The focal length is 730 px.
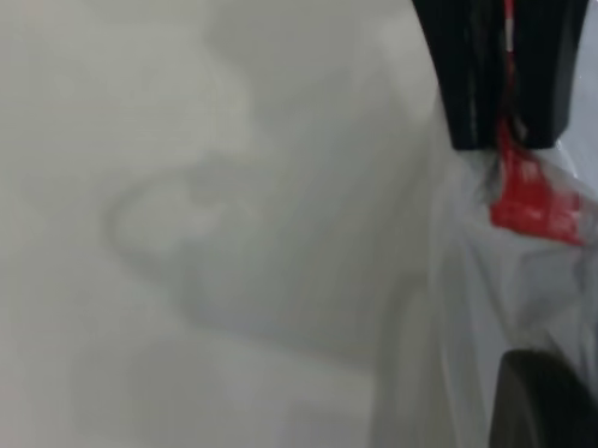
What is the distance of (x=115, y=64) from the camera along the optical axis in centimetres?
32.4

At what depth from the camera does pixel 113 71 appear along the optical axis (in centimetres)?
32.2

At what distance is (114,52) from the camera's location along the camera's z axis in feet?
1.07

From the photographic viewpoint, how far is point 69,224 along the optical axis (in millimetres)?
286

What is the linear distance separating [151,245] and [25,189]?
0.06m

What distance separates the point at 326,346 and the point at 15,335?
0.371 ft

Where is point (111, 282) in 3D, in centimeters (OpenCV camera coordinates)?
(-7.1, 2.2, 27.5)

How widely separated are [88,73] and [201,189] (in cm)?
8.0

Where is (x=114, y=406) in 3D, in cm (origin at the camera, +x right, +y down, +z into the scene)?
(-6.4, 6.3, 25.4)

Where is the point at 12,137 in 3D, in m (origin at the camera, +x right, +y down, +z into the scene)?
(-0.119, -0.036, 0.306)

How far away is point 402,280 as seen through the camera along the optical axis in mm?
273

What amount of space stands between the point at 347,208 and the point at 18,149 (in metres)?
0.14

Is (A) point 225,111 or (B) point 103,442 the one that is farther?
(A) point 225,111

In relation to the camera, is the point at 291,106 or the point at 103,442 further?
the point at 291,106

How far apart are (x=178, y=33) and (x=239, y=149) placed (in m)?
0.07

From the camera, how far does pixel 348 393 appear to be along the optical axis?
0.835ft

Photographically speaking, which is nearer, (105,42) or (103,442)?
(103,442)

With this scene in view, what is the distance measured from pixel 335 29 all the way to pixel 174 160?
0.10 meters

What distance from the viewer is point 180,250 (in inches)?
11.05

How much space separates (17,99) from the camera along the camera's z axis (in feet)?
1.04

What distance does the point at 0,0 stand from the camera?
0.34m
